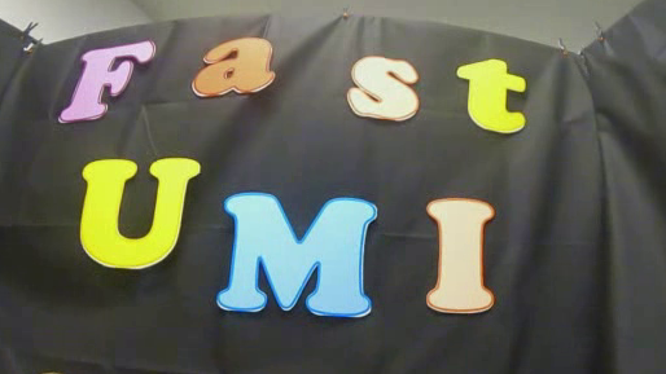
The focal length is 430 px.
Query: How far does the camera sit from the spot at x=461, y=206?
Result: 944 mm.
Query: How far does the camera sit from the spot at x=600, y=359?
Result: 697 mm.
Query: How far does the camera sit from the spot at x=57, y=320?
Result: 851 mm.
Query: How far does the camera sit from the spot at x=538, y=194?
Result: 952 mm.
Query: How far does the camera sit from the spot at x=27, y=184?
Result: 980 mm.
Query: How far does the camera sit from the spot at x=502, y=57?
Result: 1178 mm.
